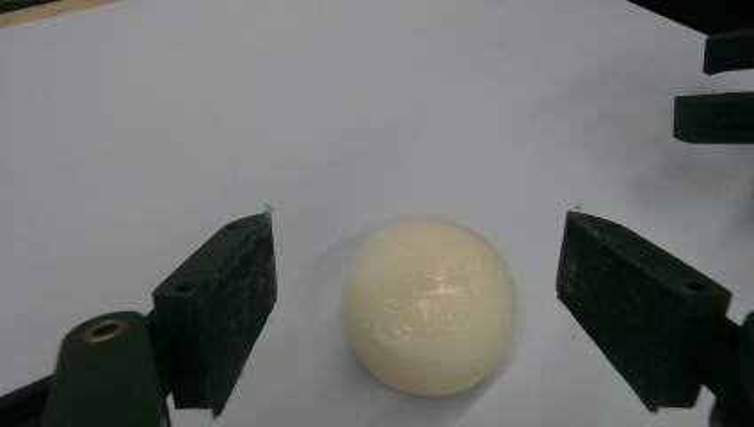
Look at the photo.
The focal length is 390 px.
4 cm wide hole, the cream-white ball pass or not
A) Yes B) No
B)
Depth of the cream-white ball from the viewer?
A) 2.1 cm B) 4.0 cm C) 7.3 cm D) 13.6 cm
D)
